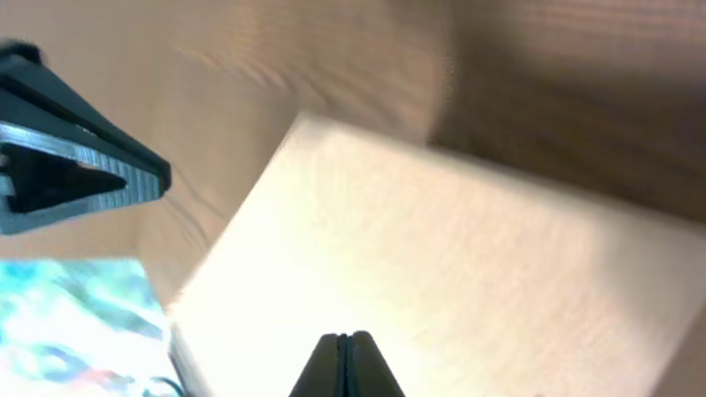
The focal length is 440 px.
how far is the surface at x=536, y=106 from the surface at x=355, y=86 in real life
I'd say 165 millimeters.
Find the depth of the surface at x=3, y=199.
Around 186 millimeters.
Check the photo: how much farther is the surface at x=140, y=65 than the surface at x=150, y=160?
Approximately 653 millimeters.
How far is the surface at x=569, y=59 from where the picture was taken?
Maybe 226 millimeters.
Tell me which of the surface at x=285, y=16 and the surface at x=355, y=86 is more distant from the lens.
That would be the surface at x=285, y=16.
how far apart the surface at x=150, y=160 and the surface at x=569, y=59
Roughly 213 millimeters in a straight line.
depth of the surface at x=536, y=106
239 millimeters, roughly.
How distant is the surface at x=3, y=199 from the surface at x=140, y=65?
Roughly 761 millimeters.
